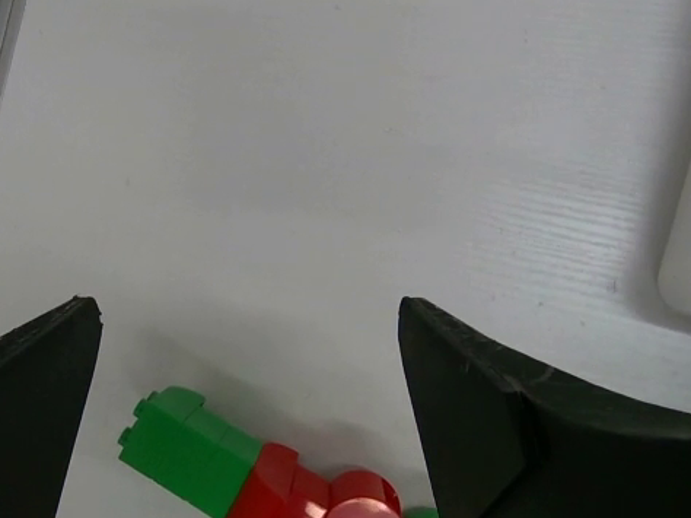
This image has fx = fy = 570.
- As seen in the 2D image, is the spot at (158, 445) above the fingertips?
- no
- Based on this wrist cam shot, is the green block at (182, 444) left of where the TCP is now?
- yes
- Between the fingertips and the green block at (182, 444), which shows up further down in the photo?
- the green block at (182, 444)
